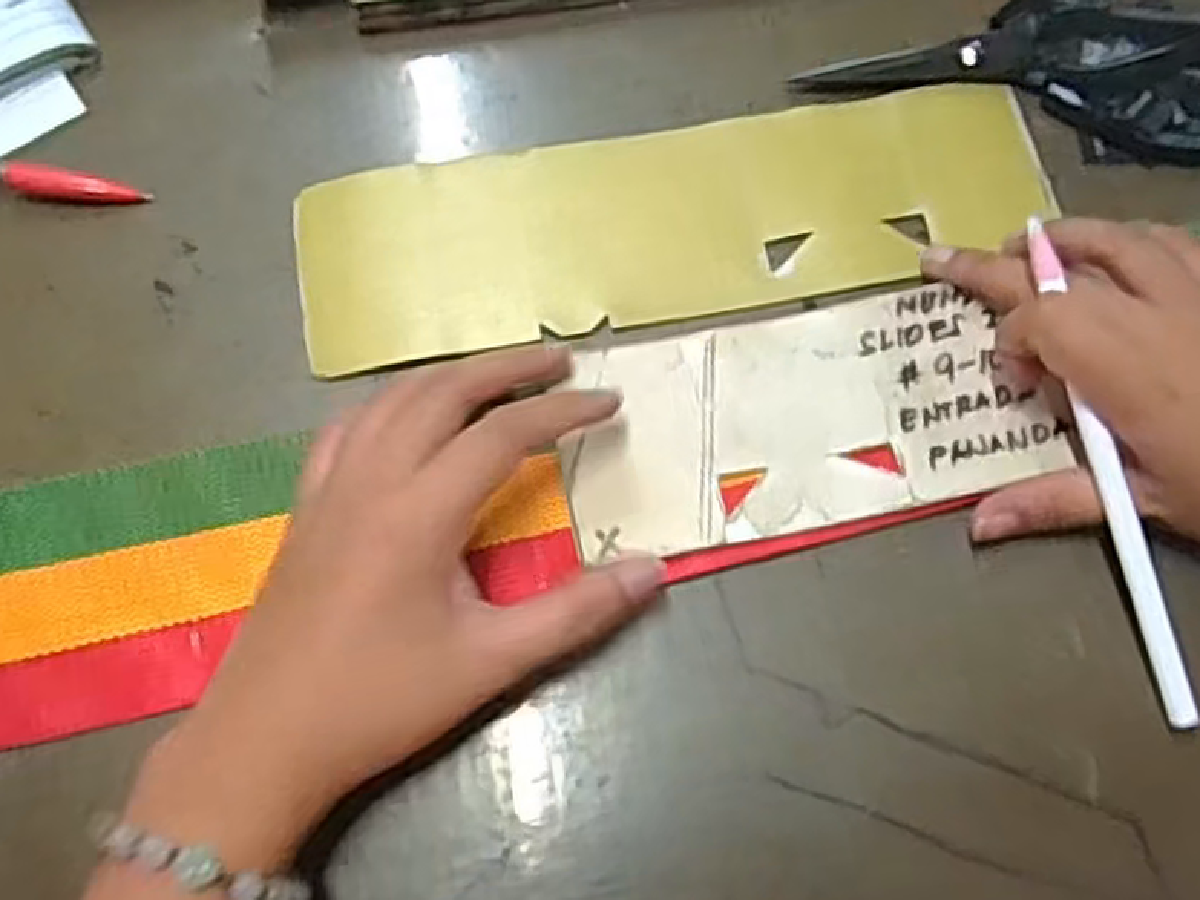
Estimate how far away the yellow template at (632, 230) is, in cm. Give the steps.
Edge pixels: (296, 285), (1043, 161)
True size ~ 27.6 cm
Size in the image = sqrt((1043 - 296)**2 + (285 - 161)**2) = 757 px
Focal length ~ 1120 px
Depth = focal length * true size / size in the image = 1120 * 27.6 / 757 = 40.8 cm
